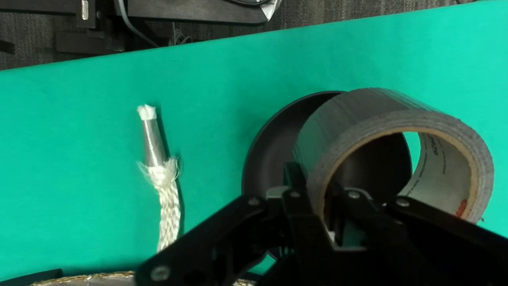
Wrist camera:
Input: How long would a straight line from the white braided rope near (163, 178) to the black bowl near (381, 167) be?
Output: About 23.4 centimeters
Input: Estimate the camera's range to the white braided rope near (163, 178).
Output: About 30.1 centimeters
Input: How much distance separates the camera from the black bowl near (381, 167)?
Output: About 31.8 centimeters
